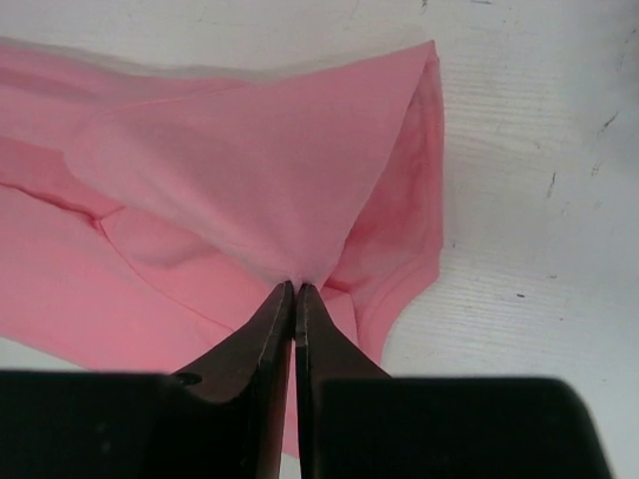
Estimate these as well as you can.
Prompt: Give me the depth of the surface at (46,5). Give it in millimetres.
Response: Around 311 millimetres

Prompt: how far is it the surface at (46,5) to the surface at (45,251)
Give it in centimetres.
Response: Around 17.5 centimetres

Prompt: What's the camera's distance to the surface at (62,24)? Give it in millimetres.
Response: Around 311 millimetres

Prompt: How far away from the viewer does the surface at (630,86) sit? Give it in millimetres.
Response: Around 252 millimetres

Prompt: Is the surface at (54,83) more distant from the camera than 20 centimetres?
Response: Yes

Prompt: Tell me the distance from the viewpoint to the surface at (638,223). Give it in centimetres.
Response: Around 26.4 centimetres

